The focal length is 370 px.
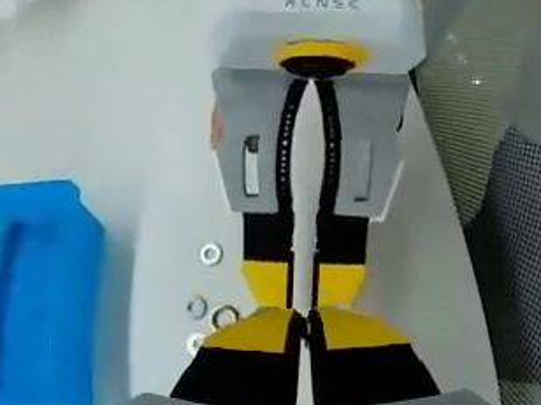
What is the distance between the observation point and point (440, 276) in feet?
0.700

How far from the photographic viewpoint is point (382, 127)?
0.485 feet

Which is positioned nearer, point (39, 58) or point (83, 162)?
point (83, 162)

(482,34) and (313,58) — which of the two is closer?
(313,58)

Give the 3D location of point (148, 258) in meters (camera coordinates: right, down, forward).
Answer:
(-0.085, 0.041, 0.247)

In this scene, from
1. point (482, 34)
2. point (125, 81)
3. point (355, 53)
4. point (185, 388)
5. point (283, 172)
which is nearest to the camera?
point (185, 388)

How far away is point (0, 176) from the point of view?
0.996 feet

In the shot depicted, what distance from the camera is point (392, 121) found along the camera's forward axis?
0.482ft

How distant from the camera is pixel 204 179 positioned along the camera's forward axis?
0.273 metres

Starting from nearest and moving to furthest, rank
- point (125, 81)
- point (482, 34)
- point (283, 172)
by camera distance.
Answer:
point (283, 172) < point (482, 34) < point (125, 81)

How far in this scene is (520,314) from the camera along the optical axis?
0.202 m

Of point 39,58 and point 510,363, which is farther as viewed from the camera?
point 39,58

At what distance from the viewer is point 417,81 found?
12.55 inches

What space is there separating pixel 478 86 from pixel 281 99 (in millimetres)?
207

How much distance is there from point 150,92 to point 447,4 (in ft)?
0.956

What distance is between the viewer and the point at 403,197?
0.244 m

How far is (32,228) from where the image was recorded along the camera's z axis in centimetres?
26.7

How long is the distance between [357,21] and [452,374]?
19.8 cm

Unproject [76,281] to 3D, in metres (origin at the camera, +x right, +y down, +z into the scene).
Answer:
(-0.125, 0.055, 0.214)

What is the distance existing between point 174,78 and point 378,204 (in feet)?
0.843

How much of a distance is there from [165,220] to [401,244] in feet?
0.533

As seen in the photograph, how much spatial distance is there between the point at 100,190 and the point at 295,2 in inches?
9.77

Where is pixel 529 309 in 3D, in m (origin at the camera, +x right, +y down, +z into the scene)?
(0.168, 0.080, 0.197)
